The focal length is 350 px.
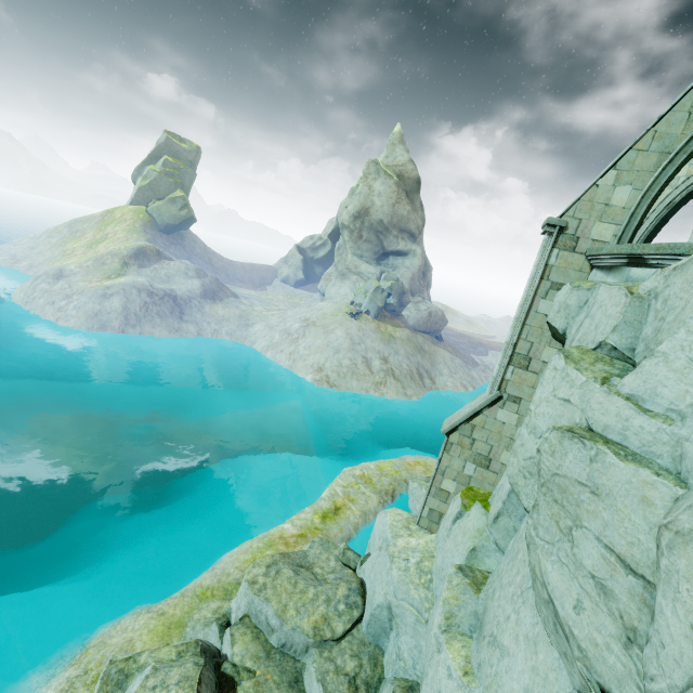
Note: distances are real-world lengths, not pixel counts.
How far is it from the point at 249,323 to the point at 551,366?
42182mm

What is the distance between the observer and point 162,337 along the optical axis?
125ft

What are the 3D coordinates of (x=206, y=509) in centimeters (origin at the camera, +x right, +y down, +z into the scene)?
(-768, 892, 1897)

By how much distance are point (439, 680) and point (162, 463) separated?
25414mm

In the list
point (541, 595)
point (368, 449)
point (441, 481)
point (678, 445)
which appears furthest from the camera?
point (368, 449)

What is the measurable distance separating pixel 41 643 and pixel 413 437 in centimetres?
2995

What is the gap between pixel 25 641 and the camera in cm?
1104

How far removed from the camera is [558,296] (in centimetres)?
761

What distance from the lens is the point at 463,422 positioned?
34.8 feet

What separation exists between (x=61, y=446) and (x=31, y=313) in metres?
17.4

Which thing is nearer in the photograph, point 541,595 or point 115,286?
point 541,595

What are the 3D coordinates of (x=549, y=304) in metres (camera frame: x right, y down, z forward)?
(5.42, -1.11, 9.25)

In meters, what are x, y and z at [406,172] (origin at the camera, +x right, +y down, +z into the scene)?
(9.04, -26.13, 52.09)

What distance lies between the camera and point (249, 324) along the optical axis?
4450 centimetres

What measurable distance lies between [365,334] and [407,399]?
356 inches

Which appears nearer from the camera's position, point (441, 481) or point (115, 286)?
point (441, 481)

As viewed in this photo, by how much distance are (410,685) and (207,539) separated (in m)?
12.1

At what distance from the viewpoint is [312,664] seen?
8250mm

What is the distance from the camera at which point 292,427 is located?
32469 millimetres

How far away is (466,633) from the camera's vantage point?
6.09 m

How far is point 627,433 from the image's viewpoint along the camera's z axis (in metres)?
3.54

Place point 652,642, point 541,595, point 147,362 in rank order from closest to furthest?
point 652,642
point 541,595
point 147,362

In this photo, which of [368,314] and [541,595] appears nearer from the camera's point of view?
[541,595]
